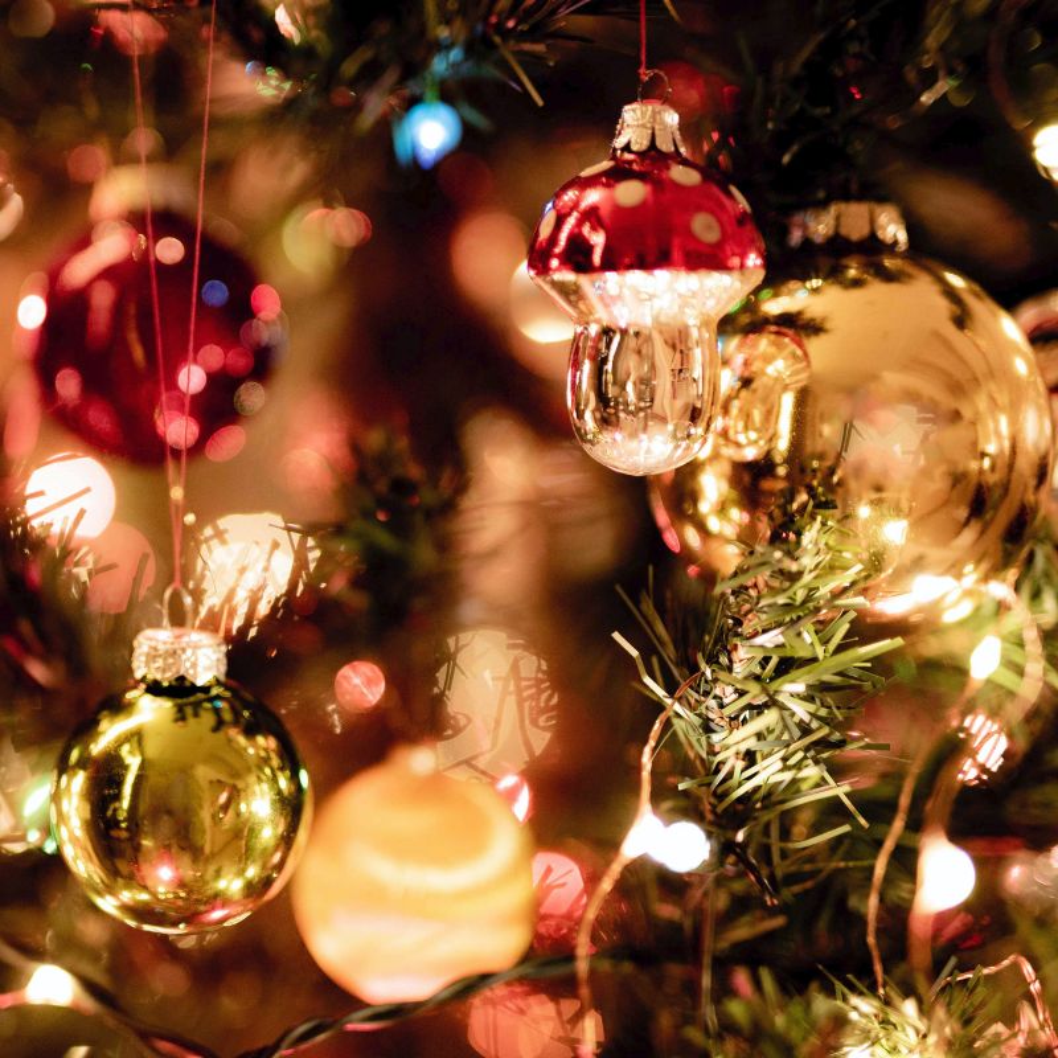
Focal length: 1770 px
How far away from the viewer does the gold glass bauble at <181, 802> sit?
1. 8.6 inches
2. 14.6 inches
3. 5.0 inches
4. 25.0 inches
2
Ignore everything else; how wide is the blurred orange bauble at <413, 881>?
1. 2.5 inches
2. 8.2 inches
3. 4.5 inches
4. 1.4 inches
1
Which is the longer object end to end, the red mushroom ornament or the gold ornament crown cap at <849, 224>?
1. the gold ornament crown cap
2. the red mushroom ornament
2
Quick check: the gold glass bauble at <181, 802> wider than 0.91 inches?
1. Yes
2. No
1
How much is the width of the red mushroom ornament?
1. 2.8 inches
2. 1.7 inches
2
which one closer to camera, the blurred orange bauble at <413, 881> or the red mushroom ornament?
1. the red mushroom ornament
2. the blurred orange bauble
1
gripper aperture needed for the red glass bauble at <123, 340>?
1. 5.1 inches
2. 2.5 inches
2
